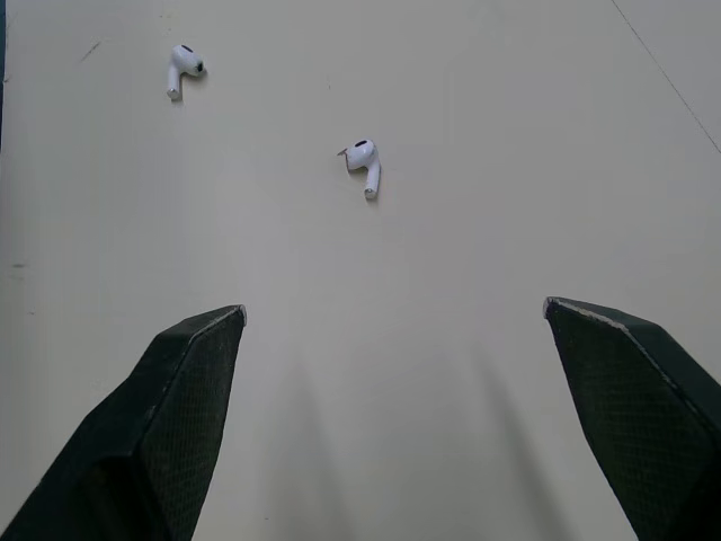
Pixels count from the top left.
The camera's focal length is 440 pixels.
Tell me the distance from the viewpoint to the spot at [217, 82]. 23.5 centimeters
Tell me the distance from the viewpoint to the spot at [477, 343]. 18.4 centimeters
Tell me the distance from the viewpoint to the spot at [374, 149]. 21.2 centimeters
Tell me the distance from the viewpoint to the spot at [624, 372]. 7.3 centimeters
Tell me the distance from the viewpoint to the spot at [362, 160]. 20.9 centimeters
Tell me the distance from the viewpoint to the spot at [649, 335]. 7.3 centimeters
